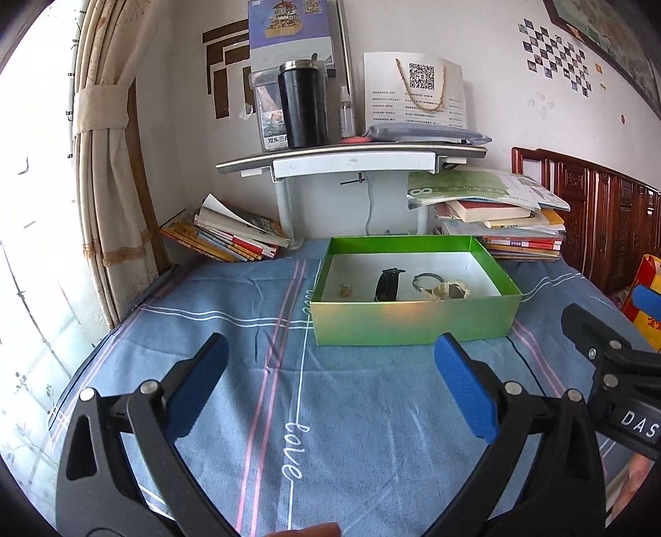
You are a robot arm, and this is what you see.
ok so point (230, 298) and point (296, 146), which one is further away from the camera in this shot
point (230, 298)

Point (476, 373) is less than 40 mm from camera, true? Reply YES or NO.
NO.

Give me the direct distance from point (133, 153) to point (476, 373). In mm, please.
646

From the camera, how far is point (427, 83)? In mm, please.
405

